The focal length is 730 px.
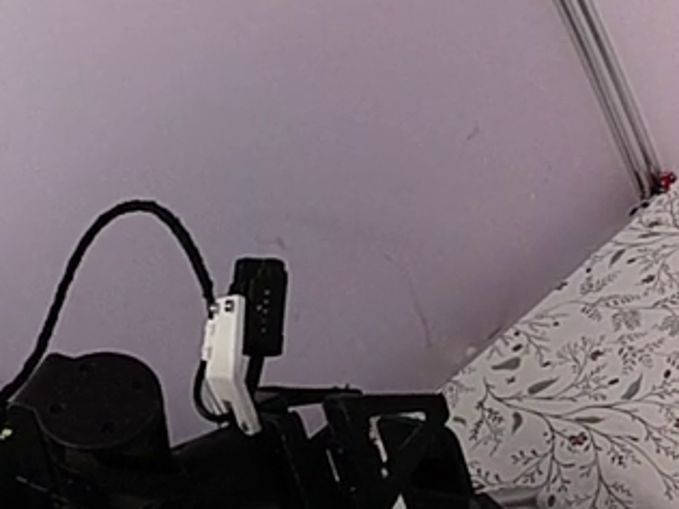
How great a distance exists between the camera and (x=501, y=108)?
806 millimetres

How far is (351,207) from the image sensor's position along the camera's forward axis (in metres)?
0.757

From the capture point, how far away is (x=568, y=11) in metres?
0.809

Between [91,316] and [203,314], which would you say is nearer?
[91,316]

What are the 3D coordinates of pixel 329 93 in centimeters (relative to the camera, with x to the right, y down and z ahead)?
(-1.1, -16.2, 72.8)

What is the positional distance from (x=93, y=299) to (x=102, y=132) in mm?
156

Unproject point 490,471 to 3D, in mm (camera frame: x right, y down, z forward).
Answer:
(128, 184, 594)

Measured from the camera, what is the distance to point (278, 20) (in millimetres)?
694

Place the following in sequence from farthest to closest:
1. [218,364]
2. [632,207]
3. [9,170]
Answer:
[632,207] → [9,170] → [218,364]

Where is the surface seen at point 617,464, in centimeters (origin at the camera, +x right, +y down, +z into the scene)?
(21.5, 16.1, 52.0)

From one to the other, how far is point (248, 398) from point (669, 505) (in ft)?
1.016

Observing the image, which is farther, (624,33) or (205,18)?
(624,33)

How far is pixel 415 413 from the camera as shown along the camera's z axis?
0.387 meters

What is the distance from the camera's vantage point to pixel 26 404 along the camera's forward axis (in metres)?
0.298

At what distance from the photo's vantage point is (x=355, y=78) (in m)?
0.735

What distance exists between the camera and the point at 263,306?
38.8 centimetres

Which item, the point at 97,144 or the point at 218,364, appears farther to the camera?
the point at 97,144

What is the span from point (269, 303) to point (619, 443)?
32.3 centimetres

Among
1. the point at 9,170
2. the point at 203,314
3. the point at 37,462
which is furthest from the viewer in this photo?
the point at 203,314

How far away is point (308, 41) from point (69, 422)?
1.655ft

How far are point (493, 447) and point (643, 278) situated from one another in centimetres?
24.5

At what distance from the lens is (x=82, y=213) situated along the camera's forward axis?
653mm

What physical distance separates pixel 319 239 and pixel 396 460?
39.9cm
